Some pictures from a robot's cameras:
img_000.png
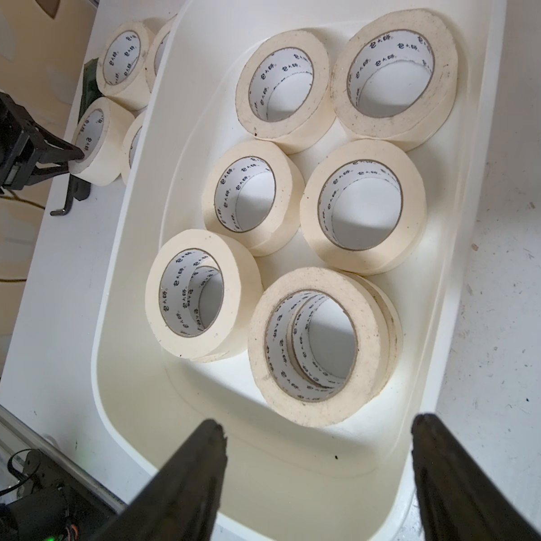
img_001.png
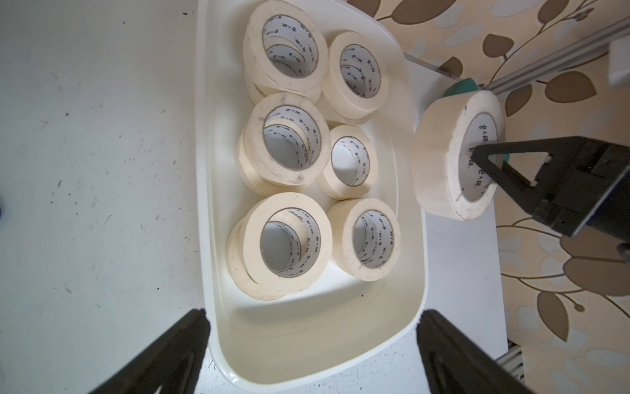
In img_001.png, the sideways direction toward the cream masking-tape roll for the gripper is right.
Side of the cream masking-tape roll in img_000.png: right.
